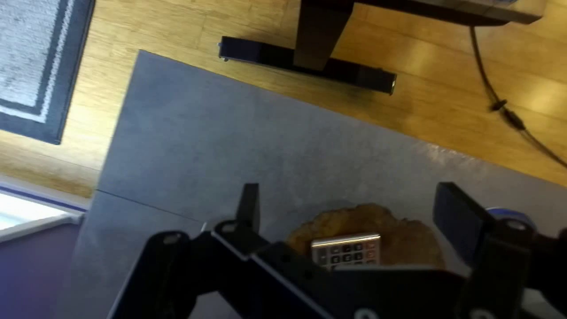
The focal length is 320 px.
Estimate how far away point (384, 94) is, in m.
1.231
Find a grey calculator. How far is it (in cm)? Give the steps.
Location: (353, 249)
Opposite edges: (311, 255), (379, 247)
Size in the image = √((379 − 311)² + (255 − 247)²) = 68 px
Real size ≈ 10.4 cm
Distance from the camera = focal length × real size ÷ size in the image = 320 × 10.4 ÷ 68 = 48.9 cm
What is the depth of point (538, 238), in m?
0.116
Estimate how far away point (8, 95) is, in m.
1.209
